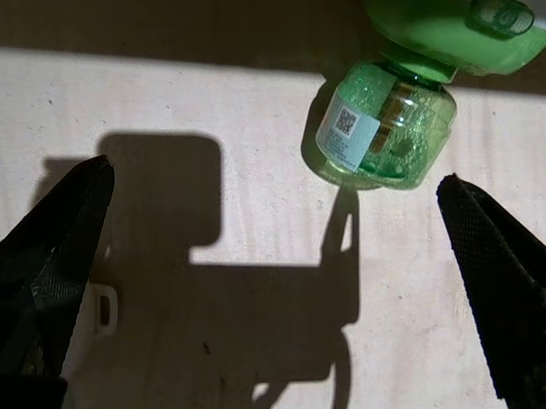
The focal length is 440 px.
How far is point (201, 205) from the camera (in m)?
0.194
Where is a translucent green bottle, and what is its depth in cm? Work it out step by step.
Pixel: (382, 135)
Opposite edges: (329, 105), (438, 153)
Span in the image = √((438 − 329)² + (153 − 105)²) = 119 px
True span ≈ 4.4 cm
Distance from the camera = focal length × true span / span in the image = 440 × 4.4 / 119 = 16.3 cm
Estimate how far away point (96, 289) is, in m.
0.179
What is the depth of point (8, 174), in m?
0.181
